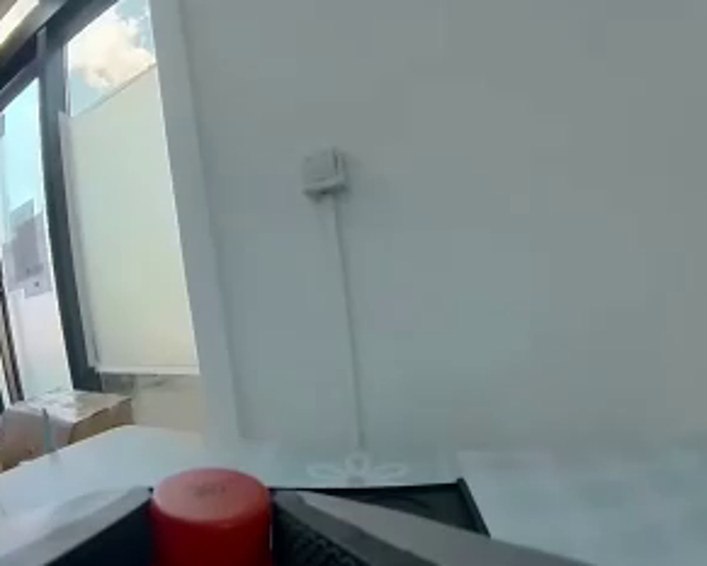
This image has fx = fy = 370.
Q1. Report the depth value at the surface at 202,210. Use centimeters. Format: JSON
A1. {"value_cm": 83.4}

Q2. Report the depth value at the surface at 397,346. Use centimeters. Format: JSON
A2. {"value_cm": 75.8}

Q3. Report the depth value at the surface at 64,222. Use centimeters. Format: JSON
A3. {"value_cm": 140.9}

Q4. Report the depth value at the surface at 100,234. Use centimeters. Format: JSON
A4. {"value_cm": 139.3}

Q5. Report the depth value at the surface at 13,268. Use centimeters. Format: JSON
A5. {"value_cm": 154.6}

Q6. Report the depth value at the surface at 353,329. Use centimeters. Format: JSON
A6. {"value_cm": 77.6}

